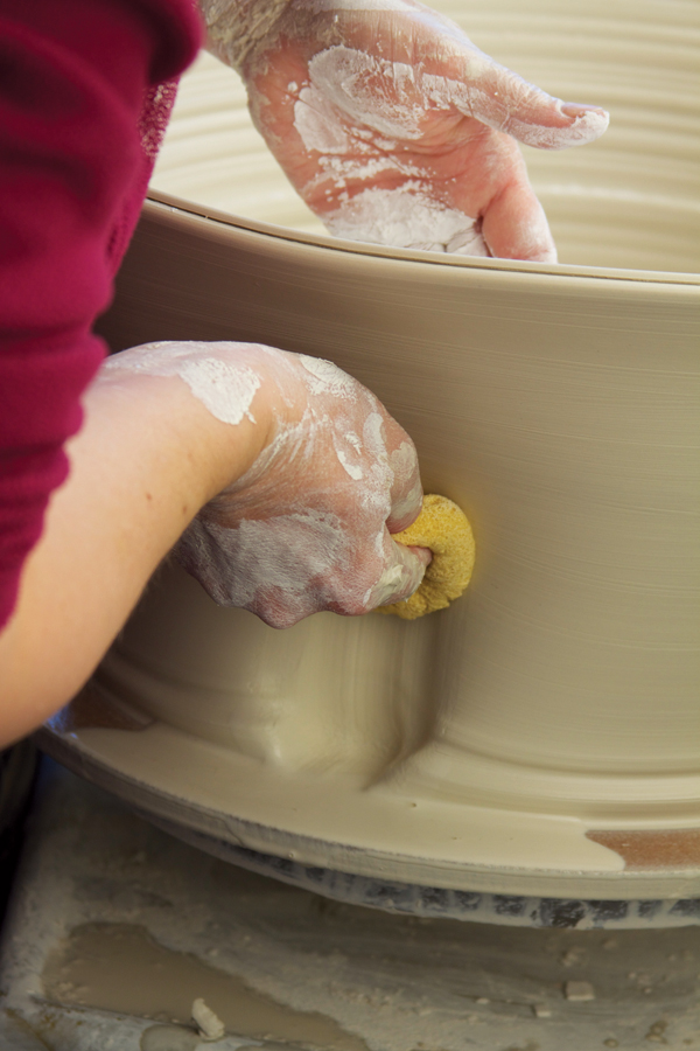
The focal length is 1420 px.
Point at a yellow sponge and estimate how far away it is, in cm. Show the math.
Pixel: (445, 561)
Edge pixels: (422, 616), (450, 500)
Size in the image = sqrt((450 - 422)^2 + (616 - 500)^2) = 119 px
Physical size: about 4.5 cm
Depth = focal length * physical size / size in the image = 1420 * 4.5 / 119 = 53.7 cm
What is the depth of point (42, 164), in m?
0.363
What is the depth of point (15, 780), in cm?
75.4
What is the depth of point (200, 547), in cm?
52.1
